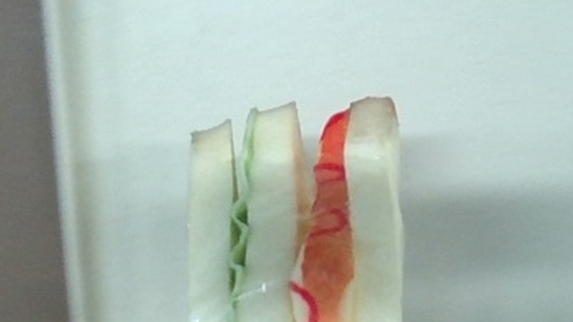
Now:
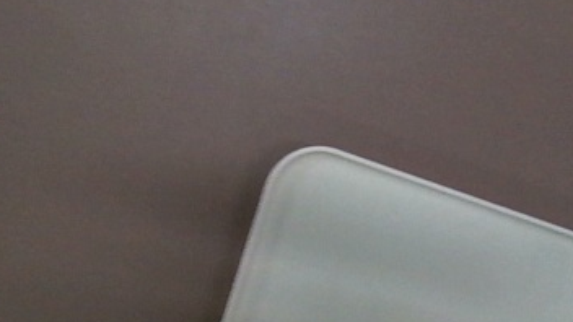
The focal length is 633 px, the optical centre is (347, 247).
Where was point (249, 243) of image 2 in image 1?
[60, 117]
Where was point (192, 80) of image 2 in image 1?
out of view
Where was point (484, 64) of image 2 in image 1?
out of view
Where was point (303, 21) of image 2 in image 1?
out of view
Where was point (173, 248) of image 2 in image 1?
out of view
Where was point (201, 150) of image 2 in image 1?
out of view
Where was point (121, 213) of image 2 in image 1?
out of view
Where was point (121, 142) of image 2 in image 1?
out of view
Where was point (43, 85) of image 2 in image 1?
out of view
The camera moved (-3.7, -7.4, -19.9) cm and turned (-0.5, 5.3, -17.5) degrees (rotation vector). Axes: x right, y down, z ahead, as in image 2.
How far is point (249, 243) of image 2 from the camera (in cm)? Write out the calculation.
In image 1: (60, 117)
Lens distortion: small
Without the rotation = (60, 117) rotated by (0.5, -5.3, 17.5) degrees = (43, 12)
Shift in y = 12 - 243 = -231 px
Pixels from centre = 12 - 247 = -235 px
Depth = (focal length * move down - pixels from centre * move ahead) / shift = (633 * (-7.4) - (-235) * (-19.9)) / (-231) = (-4684.2 - 4676.5) / (-231) = -9360.7 / (-231) = 40.5 cm
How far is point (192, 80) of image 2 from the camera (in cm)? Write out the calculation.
In image 1: out of view, so can't triangulate
Depth ~ 38.1 cm
